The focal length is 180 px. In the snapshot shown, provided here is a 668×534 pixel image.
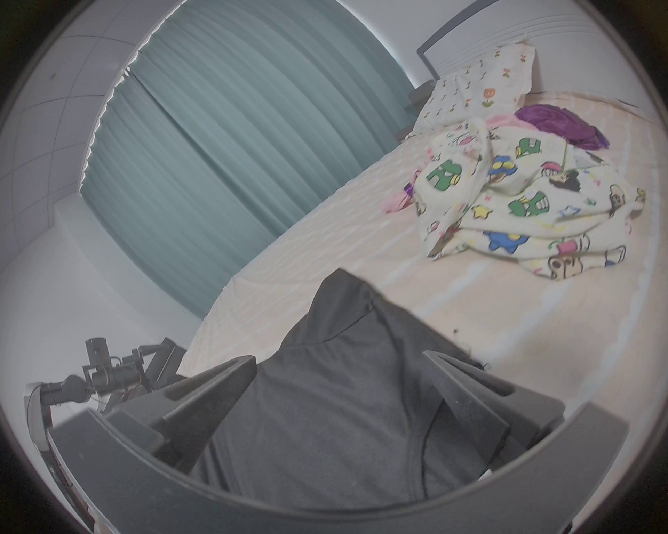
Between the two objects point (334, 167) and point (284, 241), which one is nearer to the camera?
point (284, 241)

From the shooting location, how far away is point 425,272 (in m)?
0.213

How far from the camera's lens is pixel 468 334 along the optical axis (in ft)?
0.432

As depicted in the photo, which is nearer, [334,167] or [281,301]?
[281,301]

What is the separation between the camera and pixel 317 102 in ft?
3.287

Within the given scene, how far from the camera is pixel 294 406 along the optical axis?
18.5 centimetres

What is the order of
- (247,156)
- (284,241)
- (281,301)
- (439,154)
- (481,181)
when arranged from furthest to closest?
1. (247,156)
2. (284,241)
3. (281,301)
4. (439,154)
5. (481,181)

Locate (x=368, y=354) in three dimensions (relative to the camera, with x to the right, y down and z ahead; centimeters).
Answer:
(3.8, 9.5, 18.1)

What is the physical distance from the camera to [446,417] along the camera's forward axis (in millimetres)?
95

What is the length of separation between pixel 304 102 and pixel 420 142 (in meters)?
0.920

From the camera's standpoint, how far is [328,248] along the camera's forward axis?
0.474m

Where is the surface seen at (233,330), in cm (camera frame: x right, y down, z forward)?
(-31.6, 19.9, 50.8)

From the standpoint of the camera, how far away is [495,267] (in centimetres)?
15.0

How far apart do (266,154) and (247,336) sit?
51.19 inches

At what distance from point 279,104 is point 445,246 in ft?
4.818

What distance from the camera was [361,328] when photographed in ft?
0.695

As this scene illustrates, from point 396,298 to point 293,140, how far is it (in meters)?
1.384

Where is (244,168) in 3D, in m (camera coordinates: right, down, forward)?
(-0.693, -0.763, 1.201)

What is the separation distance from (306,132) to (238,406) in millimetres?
1498

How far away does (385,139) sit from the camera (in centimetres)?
119.6

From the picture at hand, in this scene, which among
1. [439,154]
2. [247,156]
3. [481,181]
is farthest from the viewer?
[247,156]

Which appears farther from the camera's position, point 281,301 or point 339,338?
point 281,301

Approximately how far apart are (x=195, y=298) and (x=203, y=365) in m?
1.863
